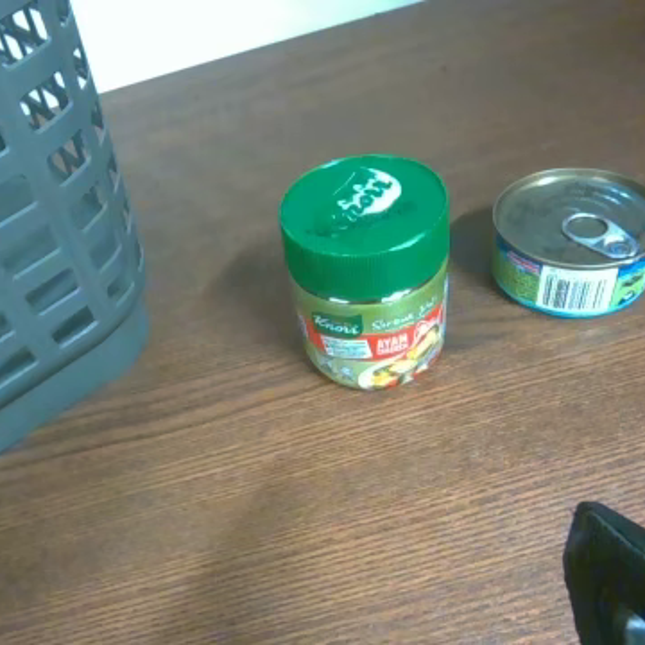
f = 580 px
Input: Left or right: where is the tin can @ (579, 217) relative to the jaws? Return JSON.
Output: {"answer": "right"}
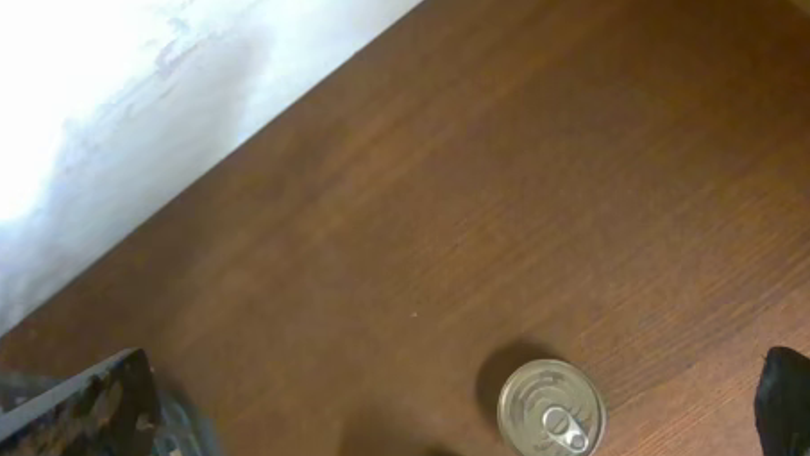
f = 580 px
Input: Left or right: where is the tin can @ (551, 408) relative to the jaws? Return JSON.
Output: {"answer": "right"}
